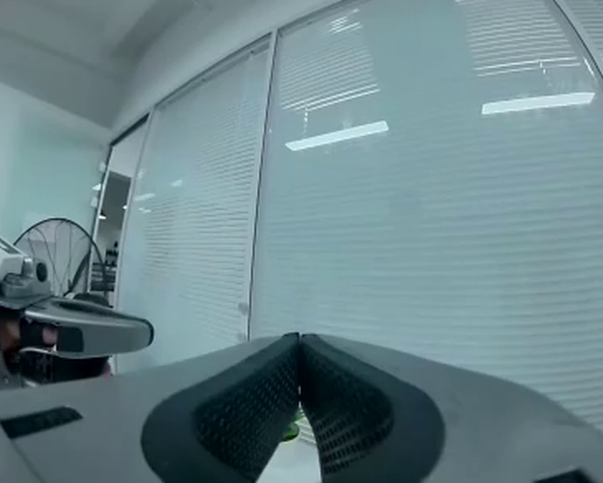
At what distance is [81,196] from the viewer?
6.298ft

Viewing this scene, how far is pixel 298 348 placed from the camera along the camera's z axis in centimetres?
10.2

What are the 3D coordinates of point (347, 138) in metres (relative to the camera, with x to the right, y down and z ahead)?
(0.143, -0.311, 0.710)

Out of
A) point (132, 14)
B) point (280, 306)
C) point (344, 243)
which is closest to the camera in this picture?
point (344, 243)

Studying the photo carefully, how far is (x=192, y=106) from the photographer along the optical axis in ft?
4.122

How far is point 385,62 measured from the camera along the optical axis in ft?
2.159

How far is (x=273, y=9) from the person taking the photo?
3.172 feet

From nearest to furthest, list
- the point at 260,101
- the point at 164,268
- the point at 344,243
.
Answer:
the point at 344,243, the point at 260,101, the point at 164,268

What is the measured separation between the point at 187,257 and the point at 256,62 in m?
0.984

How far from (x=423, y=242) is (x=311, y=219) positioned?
326mm

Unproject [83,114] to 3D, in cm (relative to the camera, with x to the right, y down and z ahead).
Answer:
(-223.3, -122.5, 183.3)

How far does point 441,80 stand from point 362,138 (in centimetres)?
28.8

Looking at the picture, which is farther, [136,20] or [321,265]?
[136,20]

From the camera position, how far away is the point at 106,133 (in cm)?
205.5

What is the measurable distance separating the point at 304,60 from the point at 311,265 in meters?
0.789

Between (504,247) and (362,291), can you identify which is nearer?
(504,247)

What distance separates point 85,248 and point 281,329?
3.688ft

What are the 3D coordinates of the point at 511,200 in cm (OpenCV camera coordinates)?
(48.1, -7.9, 47.3)

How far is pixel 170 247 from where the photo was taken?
114.8cm

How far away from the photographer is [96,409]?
0.048m

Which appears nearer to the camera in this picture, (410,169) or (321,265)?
(410,169)

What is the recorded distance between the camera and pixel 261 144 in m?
0.881

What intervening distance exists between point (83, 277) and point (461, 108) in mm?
1698
